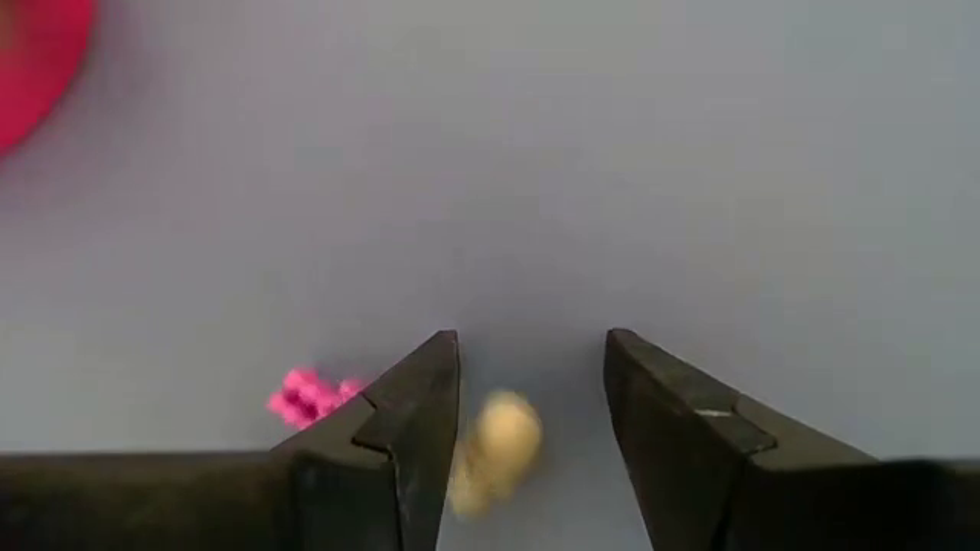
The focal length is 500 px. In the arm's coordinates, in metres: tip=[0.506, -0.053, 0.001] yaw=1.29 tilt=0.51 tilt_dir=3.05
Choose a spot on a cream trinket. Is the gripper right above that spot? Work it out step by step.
Cream trinket: pixel (498, 444)
Spot straight below the gripper: (534, 357)
Gap right in the image: about -0.007 m
Gap up in the image: about -0.018 m
Image right, in the arm's axes = (cos(yaw), sin(yaw)) = (cos(1.29), sin(1.29)) = (0.277, 0.961)
Image up, in the arm's axes = (-sin(yaw), cos(yaw)) = (-0.961, 0.277)
Move = gap right * image right + gap up * image up = -0.007 * (0.277, 0.961) + (-0.018) * (-0.961, 0.277) = (0.015, -0.012) m
Target = tip + move = (0.506, -0.053) + (0.015, -0.012) = (0.521, -0.065) m
Length of the move = sqrt(0.015^2 + (-0.012)^2) = 0.019 m
Lined up (within 0.02 m)? 0.019 < 0.02, so yes
